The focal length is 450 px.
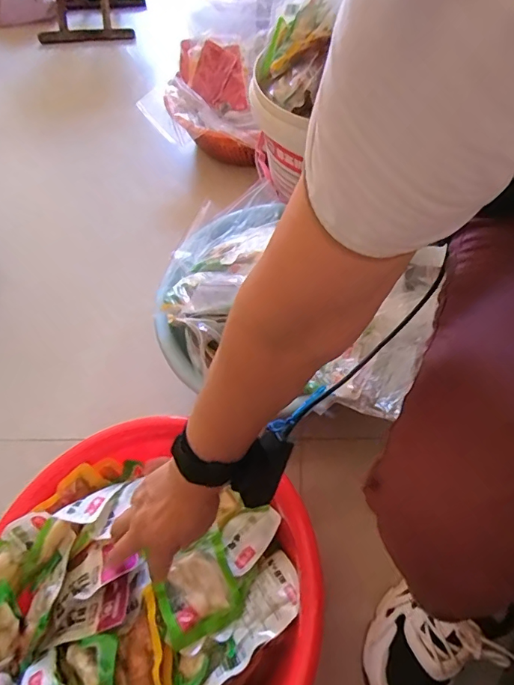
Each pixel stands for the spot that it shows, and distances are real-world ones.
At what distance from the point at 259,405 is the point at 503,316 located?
0.605ft

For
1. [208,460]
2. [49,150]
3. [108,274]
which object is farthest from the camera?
[49,150]

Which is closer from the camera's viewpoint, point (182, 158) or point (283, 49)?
point (283, 49)

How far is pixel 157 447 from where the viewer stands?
62.7 centimetres

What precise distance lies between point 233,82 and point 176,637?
94.5cm

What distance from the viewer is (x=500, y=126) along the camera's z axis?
0.472ft

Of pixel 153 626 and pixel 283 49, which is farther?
pixel 283 49

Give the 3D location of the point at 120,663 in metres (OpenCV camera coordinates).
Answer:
(-0.135, 0.319, 0.521)

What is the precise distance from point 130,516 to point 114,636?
135 millimetres

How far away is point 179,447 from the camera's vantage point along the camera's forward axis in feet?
1.34

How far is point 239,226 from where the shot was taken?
73.9 cm

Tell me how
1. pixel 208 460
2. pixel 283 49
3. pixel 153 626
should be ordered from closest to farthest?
1. pixel 208 460
2. pixel 153 626
3. pixel 283 49

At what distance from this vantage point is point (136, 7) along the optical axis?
141.4cm

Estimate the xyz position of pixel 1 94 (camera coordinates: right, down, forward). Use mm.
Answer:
(-697, -681, 1223)

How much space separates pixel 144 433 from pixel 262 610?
0.24 m

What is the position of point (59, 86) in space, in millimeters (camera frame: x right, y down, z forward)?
(-581, -758, 1301)

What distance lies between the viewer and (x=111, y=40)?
132.0cm

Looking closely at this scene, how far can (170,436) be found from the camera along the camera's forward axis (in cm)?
62.2

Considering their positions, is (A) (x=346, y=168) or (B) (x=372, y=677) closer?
(A) (x=346, y=168)

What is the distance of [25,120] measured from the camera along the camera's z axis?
1.28 meters

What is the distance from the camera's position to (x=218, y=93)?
0.94 metres

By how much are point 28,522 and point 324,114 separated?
56.5 centimetres

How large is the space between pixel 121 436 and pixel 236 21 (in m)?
0.88
